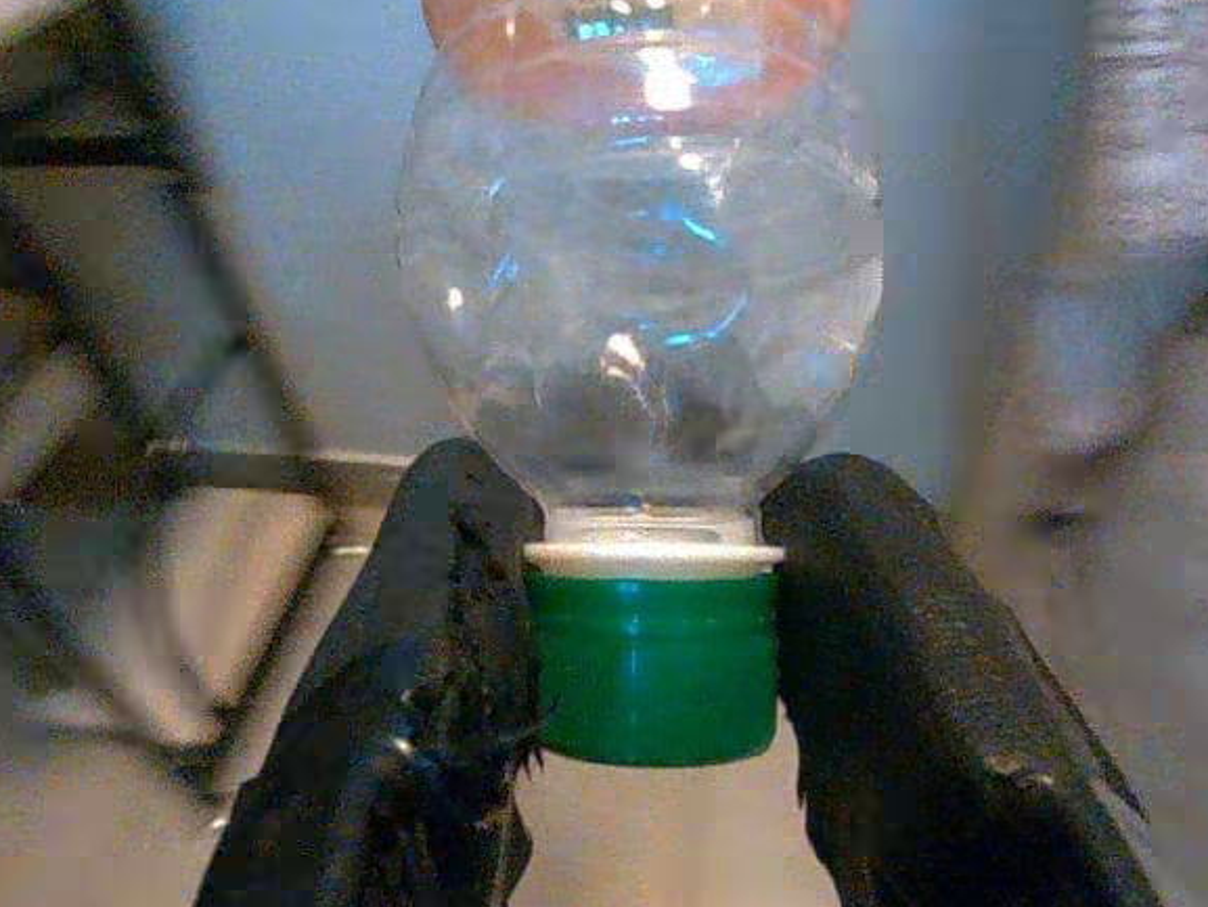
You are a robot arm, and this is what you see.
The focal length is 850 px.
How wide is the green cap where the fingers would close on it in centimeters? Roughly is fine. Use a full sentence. The green cap has a width of 2 cm.
